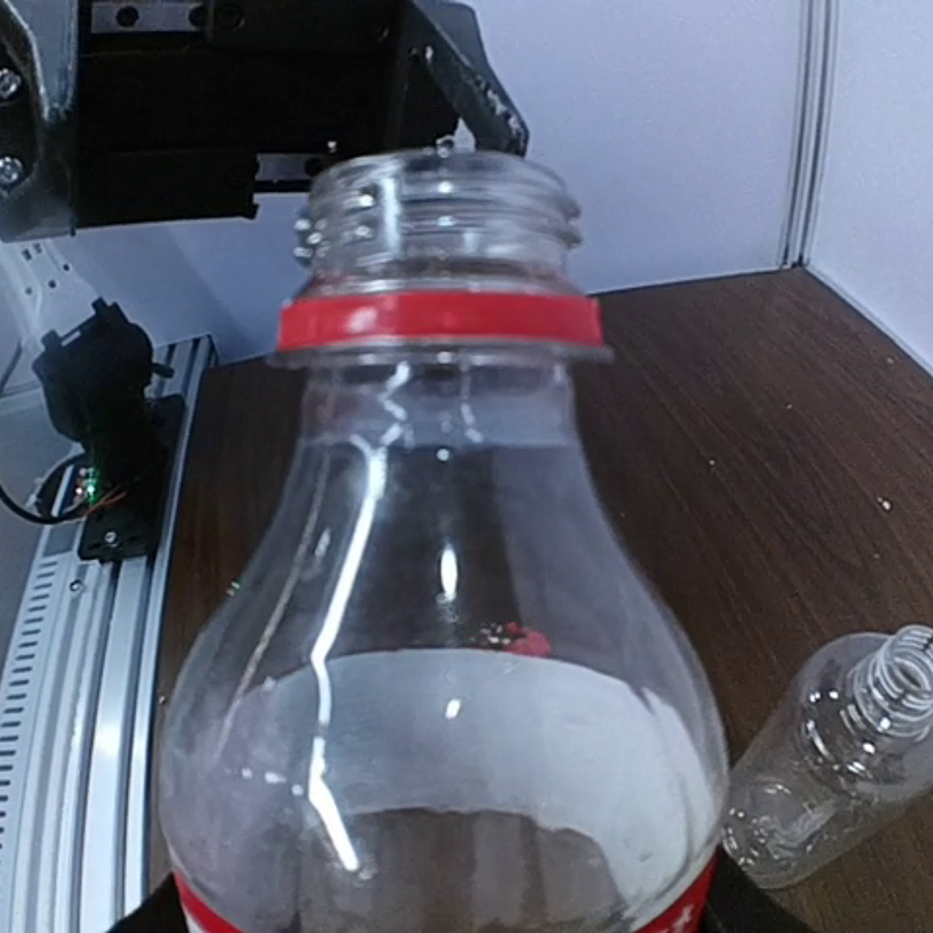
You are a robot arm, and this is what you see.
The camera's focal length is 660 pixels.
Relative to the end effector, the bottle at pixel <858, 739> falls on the right.
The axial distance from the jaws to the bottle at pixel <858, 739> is 2 inches.
